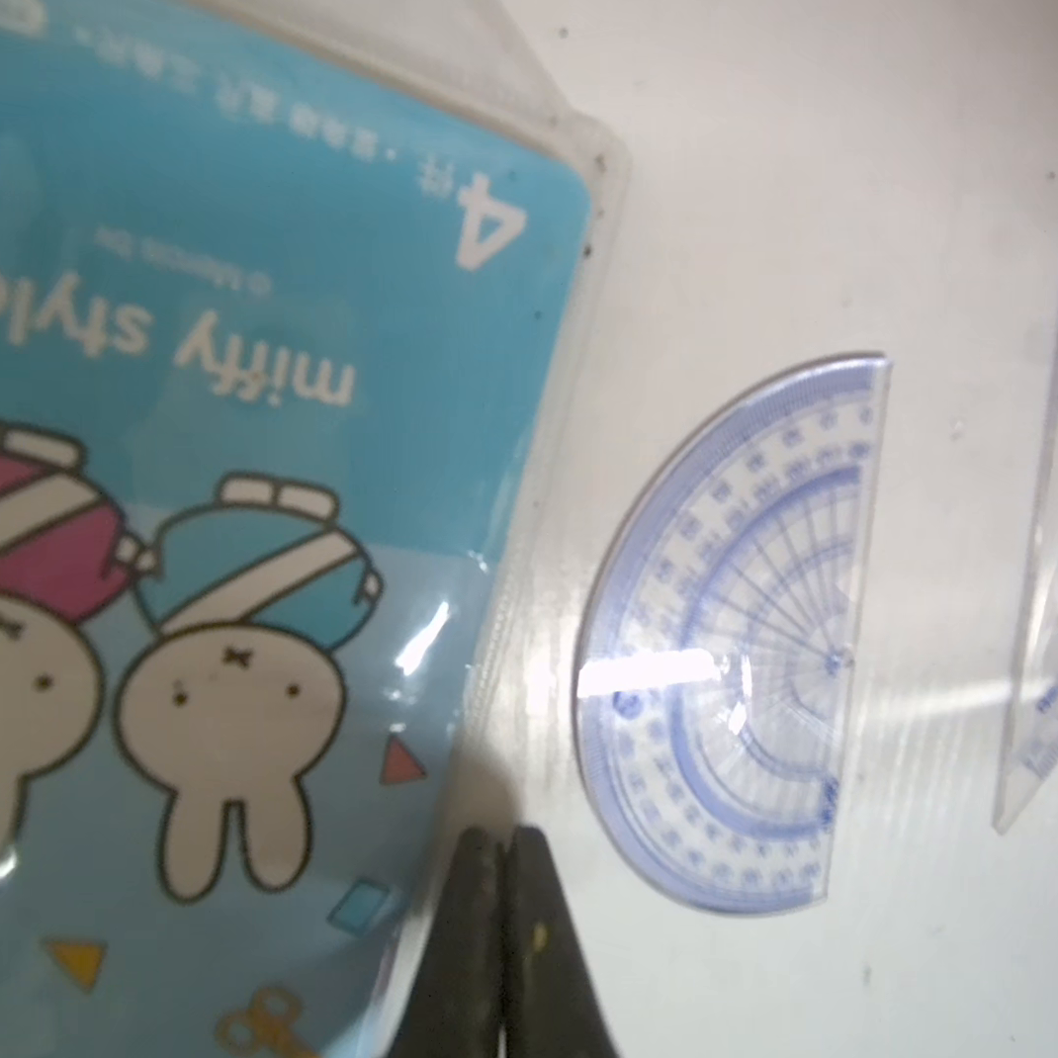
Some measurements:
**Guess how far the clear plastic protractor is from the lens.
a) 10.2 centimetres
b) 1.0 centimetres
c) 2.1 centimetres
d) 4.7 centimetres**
a)

